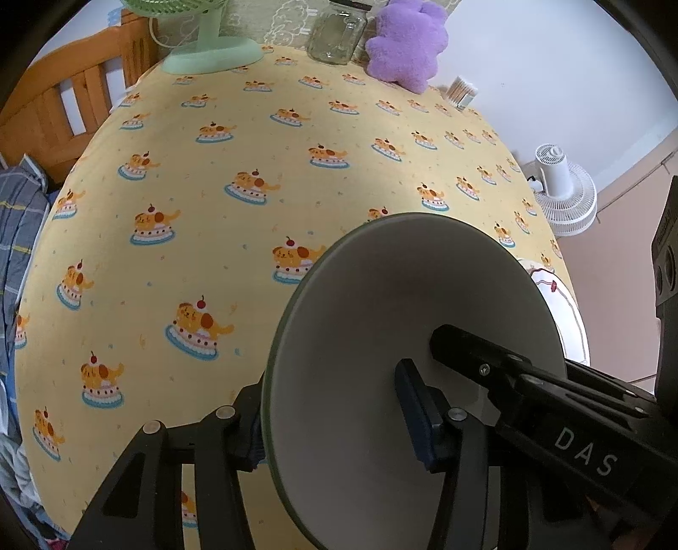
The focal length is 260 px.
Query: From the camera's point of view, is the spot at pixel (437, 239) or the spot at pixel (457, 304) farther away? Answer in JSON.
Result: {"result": "spot at pixel (457, 304)"}
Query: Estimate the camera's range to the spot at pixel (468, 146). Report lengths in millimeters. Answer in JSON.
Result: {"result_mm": 342}
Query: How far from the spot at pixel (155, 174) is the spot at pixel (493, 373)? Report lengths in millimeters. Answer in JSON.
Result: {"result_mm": 264}
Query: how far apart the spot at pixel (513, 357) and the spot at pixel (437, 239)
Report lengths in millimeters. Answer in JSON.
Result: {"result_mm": 55}
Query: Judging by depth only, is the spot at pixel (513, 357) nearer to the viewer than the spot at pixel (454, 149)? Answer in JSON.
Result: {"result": true}
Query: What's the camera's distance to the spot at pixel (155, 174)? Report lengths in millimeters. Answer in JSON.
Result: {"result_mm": 161}
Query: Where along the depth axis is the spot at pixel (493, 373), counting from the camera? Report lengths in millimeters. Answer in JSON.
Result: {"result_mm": 84}
